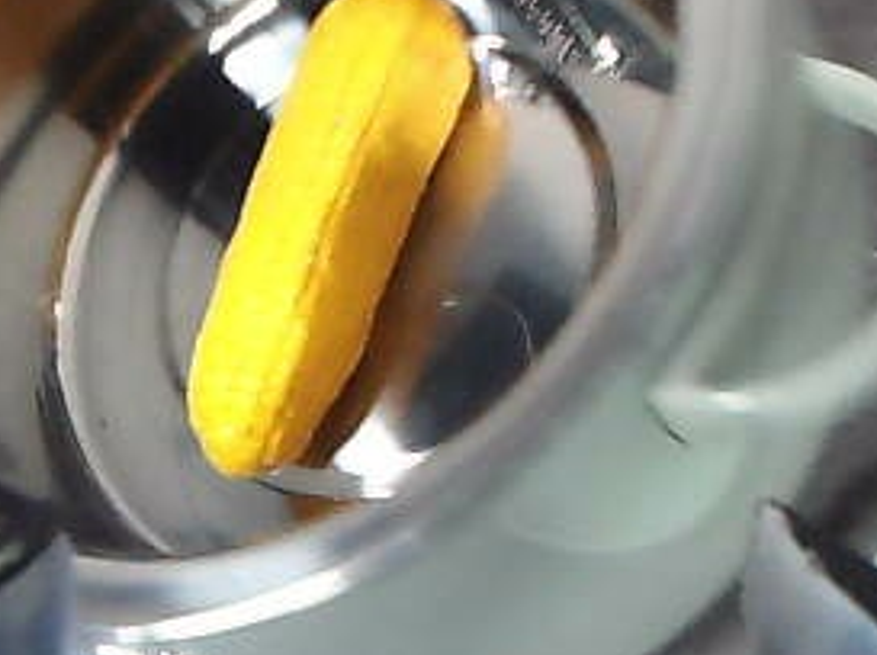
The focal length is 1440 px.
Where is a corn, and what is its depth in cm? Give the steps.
Pixel: (367, 117)
Edge pixels: (246, 197), (395, 257)
Size in pixels = sqrt((395 - 246)**2 + (257 - 197)**2) = 161 px
Real size ~ 4.0 cm
Depth = focal length * real size / size in pixels = 1440 * 4.0 / 161 = 35.8 cm
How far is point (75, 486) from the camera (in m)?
0.382
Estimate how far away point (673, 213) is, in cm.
25.5
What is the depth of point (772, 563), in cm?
12.3
